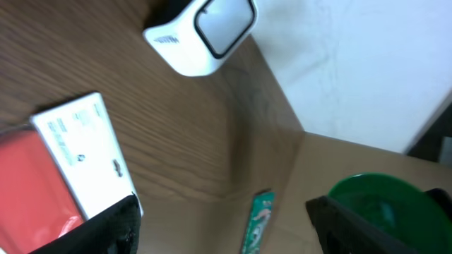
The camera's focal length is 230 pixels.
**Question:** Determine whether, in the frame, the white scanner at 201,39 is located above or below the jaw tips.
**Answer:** above

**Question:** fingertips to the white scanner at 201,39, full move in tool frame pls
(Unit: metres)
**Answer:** 0.030 m to the left, 0.047 m up, 0.211 m forward

